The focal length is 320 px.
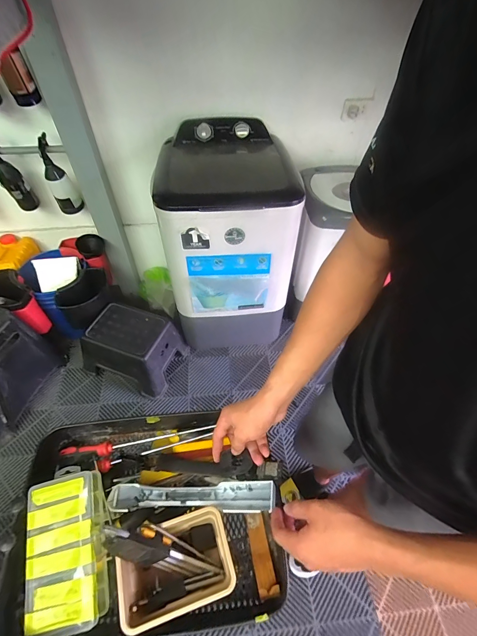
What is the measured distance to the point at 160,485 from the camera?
1.979 ft

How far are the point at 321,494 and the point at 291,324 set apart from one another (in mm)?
746

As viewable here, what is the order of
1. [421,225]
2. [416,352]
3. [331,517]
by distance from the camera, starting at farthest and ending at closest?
[331,517]
[416,352]
[421,225]

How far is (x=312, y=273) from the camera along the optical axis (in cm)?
136.1

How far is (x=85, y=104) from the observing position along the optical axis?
1.064m

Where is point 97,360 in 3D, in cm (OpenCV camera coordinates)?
(-61.4, 18.3, 139.1)

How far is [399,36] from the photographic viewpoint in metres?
1.047

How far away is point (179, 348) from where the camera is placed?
1481mm

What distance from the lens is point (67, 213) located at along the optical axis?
133.3cm

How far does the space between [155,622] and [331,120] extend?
4.874 feet

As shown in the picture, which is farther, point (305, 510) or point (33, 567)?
point (33, 567)

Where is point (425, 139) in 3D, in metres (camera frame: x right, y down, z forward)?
(0.135, -0.130, 0.225)

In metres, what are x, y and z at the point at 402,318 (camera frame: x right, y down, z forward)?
(0.157, 0.000, 0.304)

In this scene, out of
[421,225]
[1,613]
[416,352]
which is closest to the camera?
[421,225]

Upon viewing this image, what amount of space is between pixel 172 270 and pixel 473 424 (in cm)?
105.5

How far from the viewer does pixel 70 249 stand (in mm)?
1456

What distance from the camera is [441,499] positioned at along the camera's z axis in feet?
1.279

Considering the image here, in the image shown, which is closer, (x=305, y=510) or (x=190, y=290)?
(x=305, y=510)

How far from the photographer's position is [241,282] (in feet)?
3.873

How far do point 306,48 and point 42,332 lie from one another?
1.497 m

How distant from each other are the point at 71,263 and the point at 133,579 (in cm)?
124.9

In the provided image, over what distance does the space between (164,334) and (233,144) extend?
798 millimetres

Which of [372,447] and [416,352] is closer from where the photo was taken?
[416,352]
